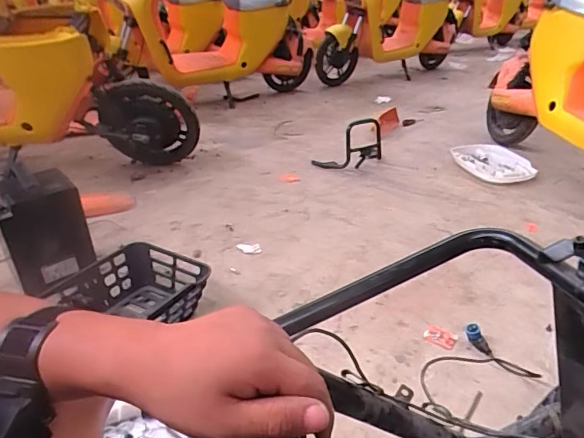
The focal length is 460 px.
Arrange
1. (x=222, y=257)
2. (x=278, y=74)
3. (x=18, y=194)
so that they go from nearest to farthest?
1. (x=18, y=194)
2. (x=222, y=257)
3. (x=278, y=74)

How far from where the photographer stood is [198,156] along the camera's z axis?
6.830 feet

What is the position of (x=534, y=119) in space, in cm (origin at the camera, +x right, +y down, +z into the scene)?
(114.0, -46.8, 211.0)

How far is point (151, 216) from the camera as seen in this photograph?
1578 mm

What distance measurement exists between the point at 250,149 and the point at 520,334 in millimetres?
1416

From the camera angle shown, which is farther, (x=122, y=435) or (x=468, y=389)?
(x=468, y=389)

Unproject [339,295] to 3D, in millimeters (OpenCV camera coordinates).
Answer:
(41, 65, 394)

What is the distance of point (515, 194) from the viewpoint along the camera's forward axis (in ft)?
6.080

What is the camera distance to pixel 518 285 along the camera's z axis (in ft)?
4.107

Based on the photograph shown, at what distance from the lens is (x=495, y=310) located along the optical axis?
3.836 feet

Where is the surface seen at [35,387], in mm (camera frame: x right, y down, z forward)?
(-172, 113, 318)

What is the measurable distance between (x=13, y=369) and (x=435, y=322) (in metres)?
0.983

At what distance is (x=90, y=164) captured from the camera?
6.584 feet

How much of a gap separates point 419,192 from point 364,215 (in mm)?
371

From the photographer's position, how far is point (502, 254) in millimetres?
1357

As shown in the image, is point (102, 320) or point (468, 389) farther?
point (468, 389)

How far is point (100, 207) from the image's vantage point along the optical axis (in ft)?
5.057

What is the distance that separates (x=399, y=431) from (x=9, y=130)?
182.7cm

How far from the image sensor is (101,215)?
4.992 ft

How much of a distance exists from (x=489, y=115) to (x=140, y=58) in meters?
1.905

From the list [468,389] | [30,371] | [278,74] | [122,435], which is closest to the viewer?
[30,371]

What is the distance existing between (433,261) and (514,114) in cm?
215.0

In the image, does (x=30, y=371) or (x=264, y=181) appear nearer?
(x=30, y=371)
